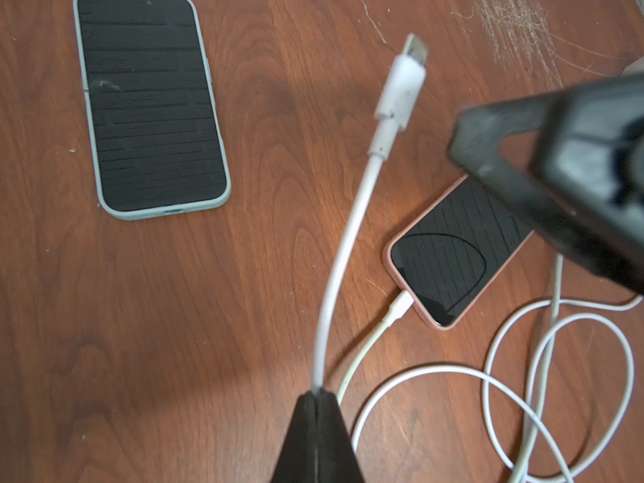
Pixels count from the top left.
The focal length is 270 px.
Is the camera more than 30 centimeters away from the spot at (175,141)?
No
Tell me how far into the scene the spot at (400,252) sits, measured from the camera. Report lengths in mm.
Approximately 199 millimeters
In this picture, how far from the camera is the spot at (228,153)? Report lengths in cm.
Approximately 18.4 centimeters
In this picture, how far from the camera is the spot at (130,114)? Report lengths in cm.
Approximately 16.8 centimeters
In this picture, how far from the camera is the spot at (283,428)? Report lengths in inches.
Approximately 6.3 inches
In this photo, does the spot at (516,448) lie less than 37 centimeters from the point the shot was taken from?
Yes
